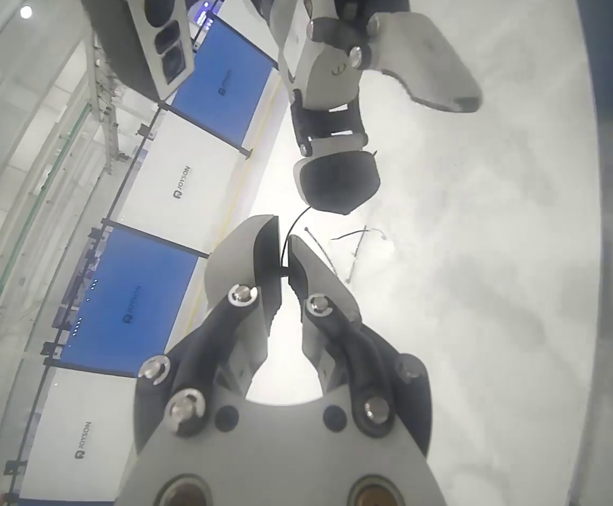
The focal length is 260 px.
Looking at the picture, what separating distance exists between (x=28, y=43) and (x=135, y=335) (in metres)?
5.482

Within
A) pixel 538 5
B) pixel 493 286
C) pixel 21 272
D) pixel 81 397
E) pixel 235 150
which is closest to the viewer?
pixel 493 286

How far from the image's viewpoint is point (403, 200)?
290 mm

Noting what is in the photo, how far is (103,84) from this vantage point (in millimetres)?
5058

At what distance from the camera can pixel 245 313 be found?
3.03 inches

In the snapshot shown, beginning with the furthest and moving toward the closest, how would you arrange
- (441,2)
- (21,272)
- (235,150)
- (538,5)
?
(21,272) > (235,150) > (441,2) > (538,5)

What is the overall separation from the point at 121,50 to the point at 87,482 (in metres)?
4.067

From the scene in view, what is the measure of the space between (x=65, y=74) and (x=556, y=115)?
7.438 metres

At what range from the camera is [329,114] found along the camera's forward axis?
164mm

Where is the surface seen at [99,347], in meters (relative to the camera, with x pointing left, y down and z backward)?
(2.130, 0.983, -2.441)

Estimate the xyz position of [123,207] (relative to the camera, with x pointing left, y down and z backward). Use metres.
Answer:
(1.946, -0.479, -2.520)

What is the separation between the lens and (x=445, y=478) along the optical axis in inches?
7.07

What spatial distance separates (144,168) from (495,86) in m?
3.176

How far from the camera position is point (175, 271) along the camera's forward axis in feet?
9.457

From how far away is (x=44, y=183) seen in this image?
13.891 feet

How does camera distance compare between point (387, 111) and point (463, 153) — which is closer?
point (463, 153)

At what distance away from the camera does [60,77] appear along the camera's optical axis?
168.76 inches

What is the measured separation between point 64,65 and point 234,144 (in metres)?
4.667

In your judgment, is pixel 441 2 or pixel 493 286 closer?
pixel 493 286

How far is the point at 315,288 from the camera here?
0.322ft

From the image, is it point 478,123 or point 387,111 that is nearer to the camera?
point 478,123

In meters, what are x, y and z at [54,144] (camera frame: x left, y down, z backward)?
(5.000, -2.140, -4.372)

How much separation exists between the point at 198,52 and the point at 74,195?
158.08 inches
